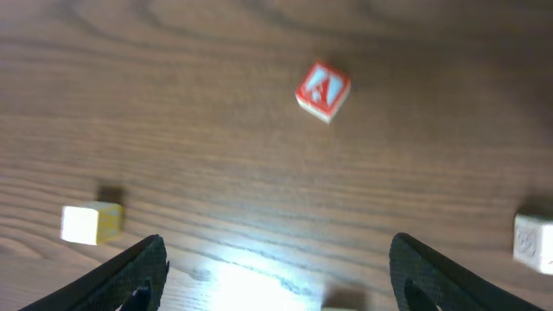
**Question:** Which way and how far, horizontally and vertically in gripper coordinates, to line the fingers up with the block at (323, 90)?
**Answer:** right 3.5 cm and up 2.9 cm

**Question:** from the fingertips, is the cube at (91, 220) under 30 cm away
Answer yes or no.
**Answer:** yes

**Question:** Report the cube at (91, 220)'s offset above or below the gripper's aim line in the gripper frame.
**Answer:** down 7.6 cm

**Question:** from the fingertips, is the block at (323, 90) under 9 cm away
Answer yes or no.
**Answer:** no

